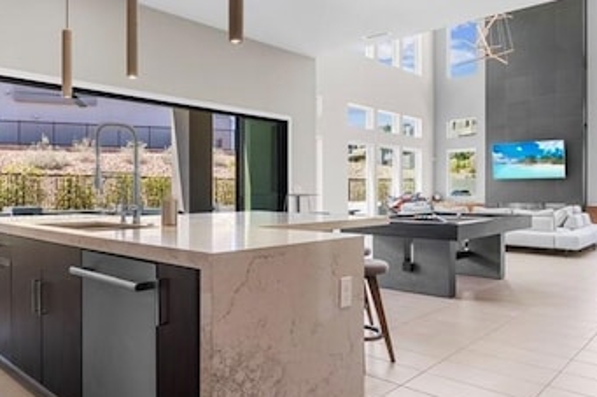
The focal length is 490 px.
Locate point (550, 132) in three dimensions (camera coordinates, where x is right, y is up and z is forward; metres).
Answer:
(5.89, 1.56, 12.14)

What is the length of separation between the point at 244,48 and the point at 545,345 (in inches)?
214

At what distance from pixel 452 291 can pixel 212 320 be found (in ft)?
12.9

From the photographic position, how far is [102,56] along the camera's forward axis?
17.3ft

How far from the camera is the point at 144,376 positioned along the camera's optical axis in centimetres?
166

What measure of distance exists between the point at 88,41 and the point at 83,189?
1.94 meters

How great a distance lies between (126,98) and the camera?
5.68 meters

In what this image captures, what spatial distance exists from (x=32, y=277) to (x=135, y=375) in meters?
1.00

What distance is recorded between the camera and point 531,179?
12.4 m

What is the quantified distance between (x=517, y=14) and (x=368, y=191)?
5.94 m

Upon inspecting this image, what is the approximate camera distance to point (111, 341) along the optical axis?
1.81 meters

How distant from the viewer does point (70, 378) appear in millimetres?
2066

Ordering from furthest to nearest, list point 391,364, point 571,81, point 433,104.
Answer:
1. point 433,104
2. point 571,81
3. point 391,364

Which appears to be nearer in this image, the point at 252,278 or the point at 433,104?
the point at 252,278

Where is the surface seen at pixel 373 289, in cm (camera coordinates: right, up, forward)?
(46, -57, 312)

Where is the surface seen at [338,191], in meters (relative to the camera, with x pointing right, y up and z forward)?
(0.76, 0.13, 9.93)

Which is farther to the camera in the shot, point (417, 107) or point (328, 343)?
point (417, 107)

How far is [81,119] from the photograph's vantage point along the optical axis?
22.9 feet

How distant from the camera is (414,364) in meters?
3.06

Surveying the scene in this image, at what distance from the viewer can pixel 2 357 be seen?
9.13 ft

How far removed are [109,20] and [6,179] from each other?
2.07m

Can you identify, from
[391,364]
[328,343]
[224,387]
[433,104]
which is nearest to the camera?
[224,387]
